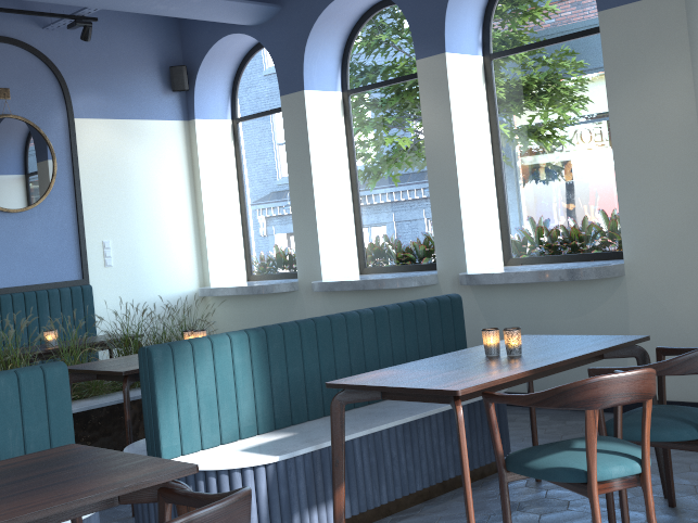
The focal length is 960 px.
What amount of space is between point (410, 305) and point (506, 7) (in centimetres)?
316

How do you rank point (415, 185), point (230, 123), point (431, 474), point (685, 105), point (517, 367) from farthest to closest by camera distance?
point (230, 123) → point (415, 185) → point (685, 105) → point (431, 474) → point (517, 367)

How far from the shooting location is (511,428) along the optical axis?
6.39m

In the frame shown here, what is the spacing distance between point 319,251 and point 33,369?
4.78 meters

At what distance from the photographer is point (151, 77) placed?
30.6ft

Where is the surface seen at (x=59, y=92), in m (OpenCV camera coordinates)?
(-2.63, -1.53, 8.61)

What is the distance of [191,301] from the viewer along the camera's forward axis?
9545mm

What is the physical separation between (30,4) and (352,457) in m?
5.87

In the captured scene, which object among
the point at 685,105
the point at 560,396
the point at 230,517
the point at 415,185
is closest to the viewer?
the point at 230,517

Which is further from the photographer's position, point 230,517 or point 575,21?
point 575,21

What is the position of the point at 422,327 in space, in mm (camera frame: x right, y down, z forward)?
(416, 369, 5472)

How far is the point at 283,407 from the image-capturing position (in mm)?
4702

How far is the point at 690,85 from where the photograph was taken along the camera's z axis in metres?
6.01

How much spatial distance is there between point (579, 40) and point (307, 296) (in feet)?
10.6

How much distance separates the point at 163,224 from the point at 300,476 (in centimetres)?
554

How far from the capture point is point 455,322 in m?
5.68

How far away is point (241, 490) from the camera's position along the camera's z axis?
220 centimetres

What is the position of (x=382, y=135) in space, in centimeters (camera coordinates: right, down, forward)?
(30, -112, 848)

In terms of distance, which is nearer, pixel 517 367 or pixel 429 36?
pixel 517 367

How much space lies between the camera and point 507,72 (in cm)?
752

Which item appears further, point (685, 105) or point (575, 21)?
point (575, 21)

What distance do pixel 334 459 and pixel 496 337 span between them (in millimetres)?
915

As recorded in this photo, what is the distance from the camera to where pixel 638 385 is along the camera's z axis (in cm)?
337
